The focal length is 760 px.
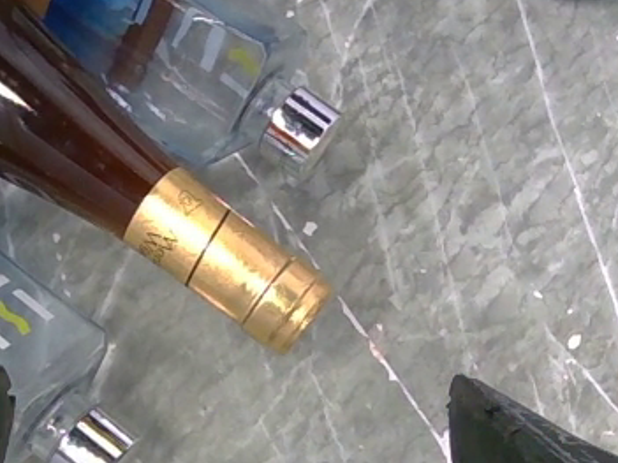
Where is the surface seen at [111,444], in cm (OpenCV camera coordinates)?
(-7.4, 7.9, 27.4)

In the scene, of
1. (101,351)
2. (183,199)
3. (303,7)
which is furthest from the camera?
(303,7)

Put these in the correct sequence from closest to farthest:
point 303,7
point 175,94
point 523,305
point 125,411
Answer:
point 175,94 < point 125,411 < point 523,305 < point 303,7

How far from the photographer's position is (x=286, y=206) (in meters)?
0.393

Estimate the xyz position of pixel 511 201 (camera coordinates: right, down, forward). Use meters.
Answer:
(0.103, -0.015, 0.401)

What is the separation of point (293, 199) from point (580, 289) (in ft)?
0.497

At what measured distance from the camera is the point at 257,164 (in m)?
0.398

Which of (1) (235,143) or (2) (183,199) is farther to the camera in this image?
(1) (235,143)

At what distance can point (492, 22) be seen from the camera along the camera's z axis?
43.2cm

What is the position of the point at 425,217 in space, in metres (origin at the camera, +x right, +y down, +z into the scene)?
(0.059, -0.006, 0.396)

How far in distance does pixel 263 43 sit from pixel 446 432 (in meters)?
0.199

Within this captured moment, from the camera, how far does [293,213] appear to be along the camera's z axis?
0.392m

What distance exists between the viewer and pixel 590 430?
1.211ft

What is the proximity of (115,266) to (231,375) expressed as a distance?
8.0 centimetres

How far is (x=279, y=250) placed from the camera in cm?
23.7

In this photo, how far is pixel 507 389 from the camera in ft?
1.220

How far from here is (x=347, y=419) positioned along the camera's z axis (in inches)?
14.24

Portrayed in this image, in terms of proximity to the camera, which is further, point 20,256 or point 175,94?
point 20,256

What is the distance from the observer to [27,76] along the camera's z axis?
234 millimetres

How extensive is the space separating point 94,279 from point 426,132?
188 millimetres

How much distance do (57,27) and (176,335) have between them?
0.493 ft

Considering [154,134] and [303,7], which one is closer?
[154,134]

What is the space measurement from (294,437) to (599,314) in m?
0.164
